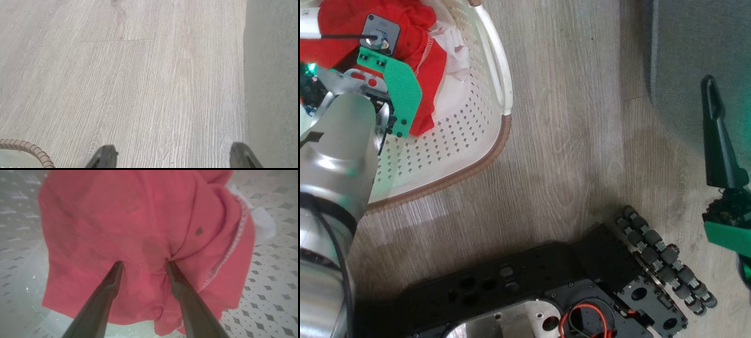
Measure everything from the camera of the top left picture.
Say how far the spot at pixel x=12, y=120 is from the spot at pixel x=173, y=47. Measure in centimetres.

The spot at pixel x=173, y=47 lies at a distance from the spot at pixel x=12, y=120 of about 36.0 cm.

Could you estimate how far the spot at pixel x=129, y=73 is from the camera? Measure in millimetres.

Seen from the camera, the spot at pixel x=129, y=73 lies at a depth of 602 mm.

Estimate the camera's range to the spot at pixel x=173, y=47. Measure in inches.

Looking through the camera, the spot at pixel x=173, y=47 is about 24.8 in away.

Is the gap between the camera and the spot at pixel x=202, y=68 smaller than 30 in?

yes

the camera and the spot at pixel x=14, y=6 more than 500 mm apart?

yes

